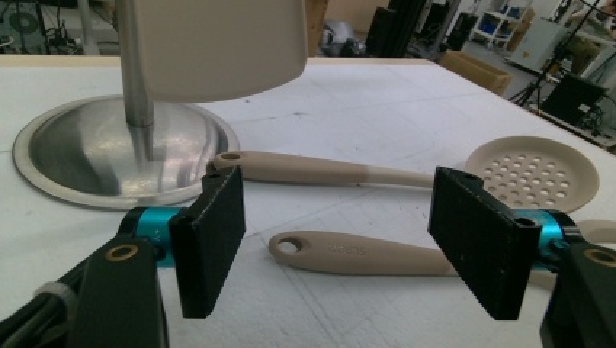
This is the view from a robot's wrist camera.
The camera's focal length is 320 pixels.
[request] How far away from the viewer does the beige slotted spoon at (533,174) sit (millimeters)? Number only.
[reply] 299
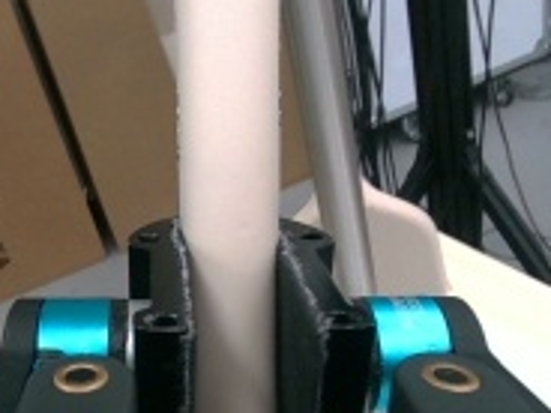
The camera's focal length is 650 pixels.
[request] How far away from the viewer does the spot at (486,127) sit (millimeters)? Number only.
[reply] 2243
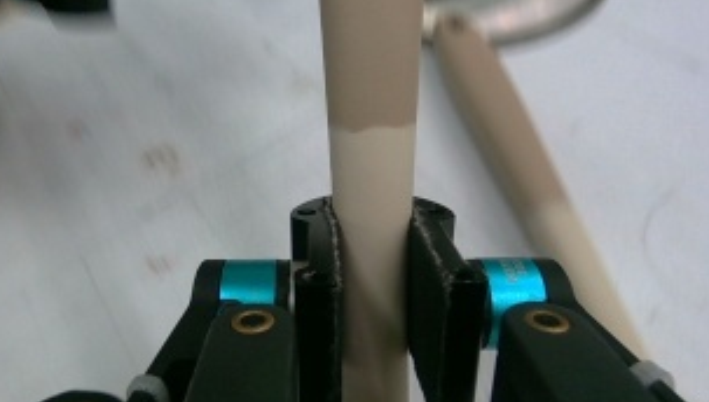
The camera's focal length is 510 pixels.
[request] How far away from the viewer does the beige utensil handle at (370,71) sit (millimeters)? Number only.
[reply] 74
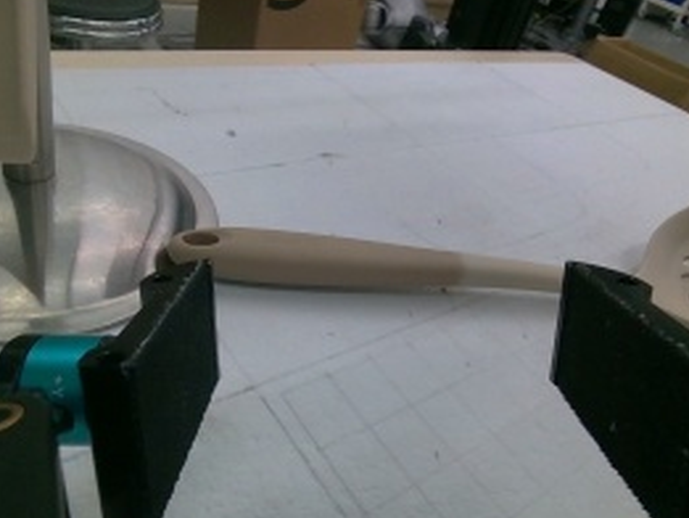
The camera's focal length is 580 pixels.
[request] How far away from the viewer does the skimmer at (407,265) sit (millimeters)? Number only.
[reply] 241
